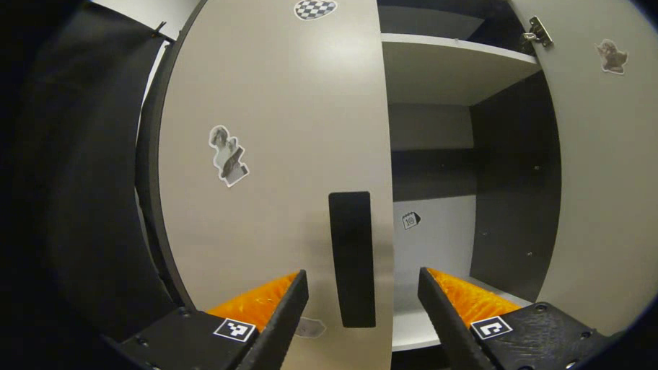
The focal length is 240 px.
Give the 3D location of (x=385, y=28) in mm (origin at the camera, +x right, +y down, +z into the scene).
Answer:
(103, -370, 366)

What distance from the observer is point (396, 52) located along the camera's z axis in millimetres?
235

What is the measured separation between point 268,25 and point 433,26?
1.144 feet

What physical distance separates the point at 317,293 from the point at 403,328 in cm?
19.4

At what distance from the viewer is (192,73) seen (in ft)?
0.68

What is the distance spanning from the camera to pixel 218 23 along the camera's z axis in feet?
0.67

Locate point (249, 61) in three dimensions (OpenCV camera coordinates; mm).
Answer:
(-91, -145, 204)

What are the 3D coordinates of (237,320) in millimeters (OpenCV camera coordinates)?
(-47, 74, 87)

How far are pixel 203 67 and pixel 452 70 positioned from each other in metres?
0.34

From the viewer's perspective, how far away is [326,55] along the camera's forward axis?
199mm

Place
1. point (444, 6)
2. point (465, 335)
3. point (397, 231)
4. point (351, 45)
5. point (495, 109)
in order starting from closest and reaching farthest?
point (465, 335) → point (351, 45) → point (444, 6) → point (495, 109) → point (397, 231)

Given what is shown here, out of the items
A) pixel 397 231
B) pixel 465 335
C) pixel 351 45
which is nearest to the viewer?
pixel 465 335

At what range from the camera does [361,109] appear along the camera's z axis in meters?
0.20

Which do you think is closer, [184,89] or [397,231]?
[184,89]

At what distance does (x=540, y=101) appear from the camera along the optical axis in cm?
20.3

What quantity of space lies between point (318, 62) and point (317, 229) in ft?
0.60

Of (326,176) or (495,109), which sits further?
(495,109)

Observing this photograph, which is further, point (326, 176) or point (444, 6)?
point (444, 6)

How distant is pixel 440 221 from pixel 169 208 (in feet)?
1.70

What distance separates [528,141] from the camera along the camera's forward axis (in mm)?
249

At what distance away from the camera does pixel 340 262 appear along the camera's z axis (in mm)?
191

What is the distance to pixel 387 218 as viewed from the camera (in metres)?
0.20

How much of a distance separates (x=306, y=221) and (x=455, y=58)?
0.969 feet
